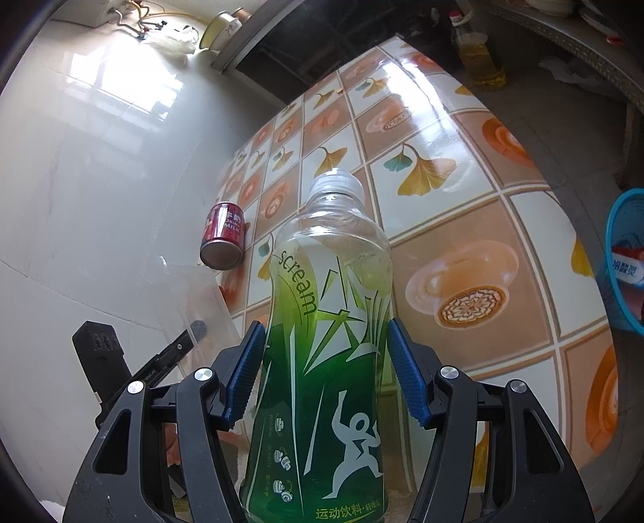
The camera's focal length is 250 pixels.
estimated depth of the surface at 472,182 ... 14.2 centimeters
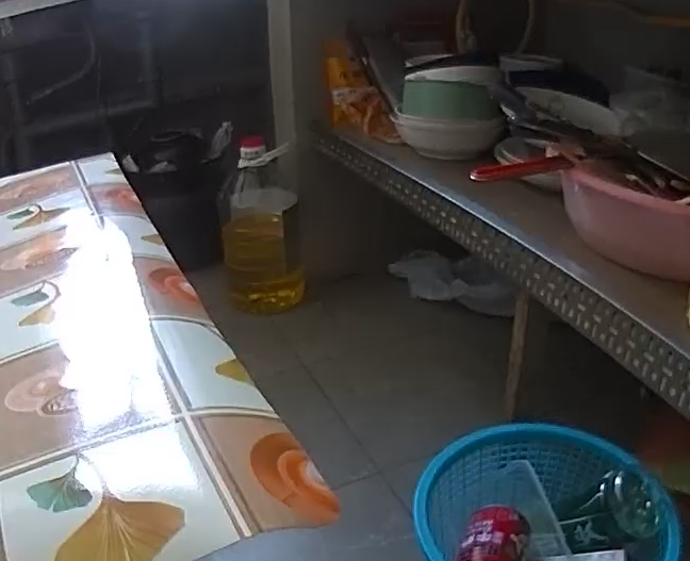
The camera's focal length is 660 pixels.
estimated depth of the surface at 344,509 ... 83.2 centimeters
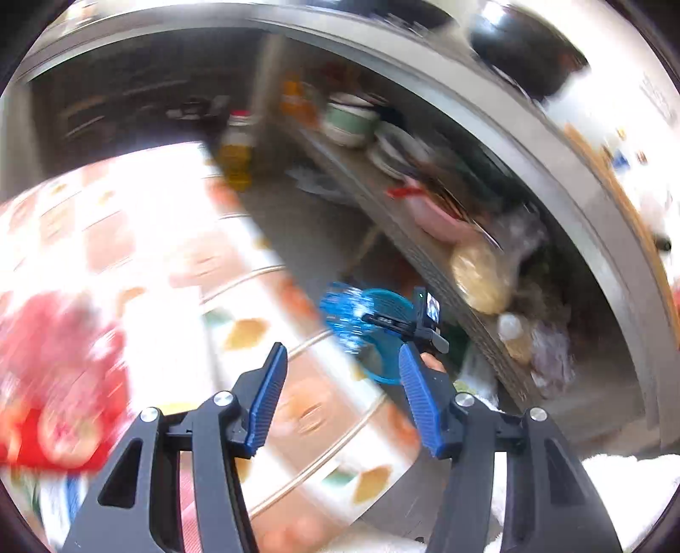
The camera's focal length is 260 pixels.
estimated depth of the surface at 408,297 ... 84.3 centimeters
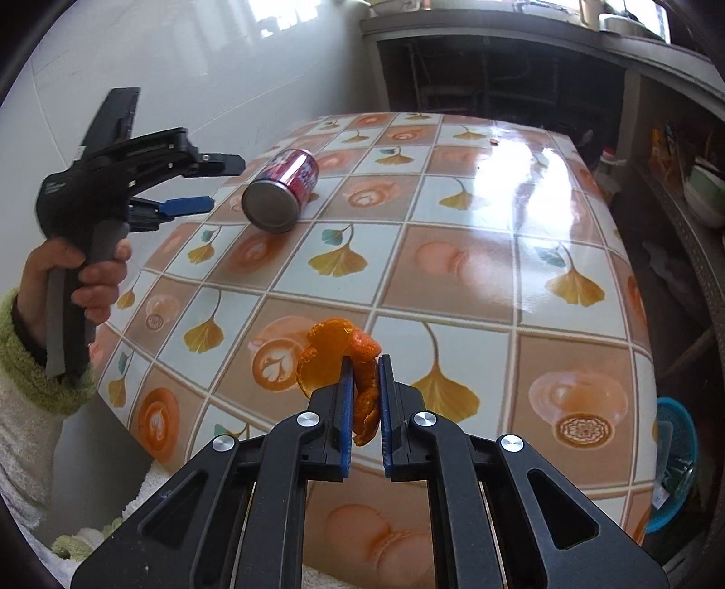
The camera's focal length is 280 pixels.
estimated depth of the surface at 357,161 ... 35.5 centimeters
